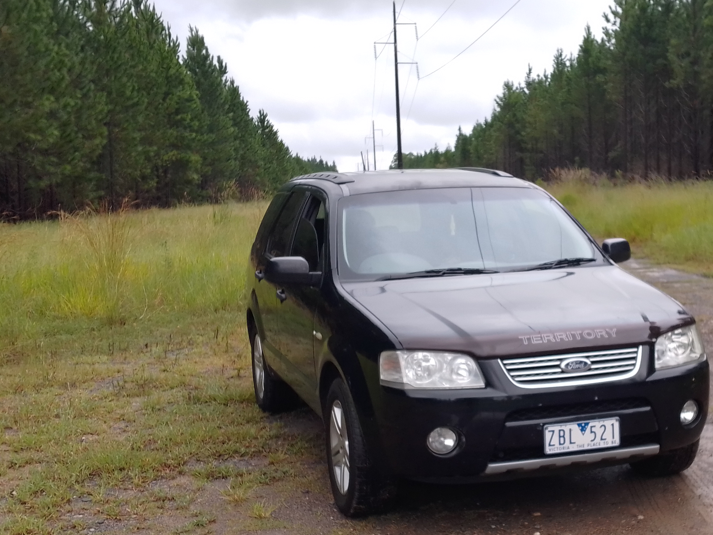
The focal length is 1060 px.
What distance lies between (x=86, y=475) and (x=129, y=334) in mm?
5562

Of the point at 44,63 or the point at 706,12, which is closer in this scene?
the point at 44,63

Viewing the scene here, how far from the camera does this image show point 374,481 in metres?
5.04

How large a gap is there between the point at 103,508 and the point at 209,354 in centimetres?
463

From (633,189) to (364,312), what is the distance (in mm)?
23029

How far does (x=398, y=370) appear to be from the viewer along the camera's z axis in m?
4.85

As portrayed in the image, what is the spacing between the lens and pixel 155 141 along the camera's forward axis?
198ft

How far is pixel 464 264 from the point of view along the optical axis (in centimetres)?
596

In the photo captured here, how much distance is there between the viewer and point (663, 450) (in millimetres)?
4925

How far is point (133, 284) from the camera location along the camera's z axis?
14.2 m

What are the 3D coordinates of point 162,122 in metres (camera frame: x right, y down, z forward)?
(-10.45, -7.92, 60.72)

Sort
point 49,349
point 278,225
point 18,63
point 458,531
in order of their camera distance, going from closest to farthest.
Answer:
1. point 458,531
2. point 278,225
3. point 49,349
4. point 18,63

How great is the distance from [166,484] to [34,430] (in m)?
1.83

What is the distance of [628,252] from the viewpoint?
645 cm

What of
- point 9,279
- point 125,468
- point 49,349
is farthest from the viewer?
point 9,279

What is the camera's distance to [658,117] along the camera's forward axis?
77.1 m

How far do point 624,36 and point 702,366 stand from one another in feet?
239

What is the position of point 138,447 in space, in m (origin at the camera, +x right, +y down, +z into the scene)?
(-1.33, 1.12, 6.82)

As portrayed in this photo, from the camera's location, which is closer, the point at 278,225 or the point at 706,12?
the point at 278,225

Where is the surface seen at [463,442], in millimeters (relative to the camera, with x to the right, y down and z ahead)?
(473, 776, 4680)

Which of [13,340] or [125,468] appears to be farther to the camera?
[13,340]

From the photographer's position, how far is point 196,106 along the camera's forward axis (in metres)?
64.5

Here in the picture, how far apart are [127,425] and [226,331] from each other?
407 cm
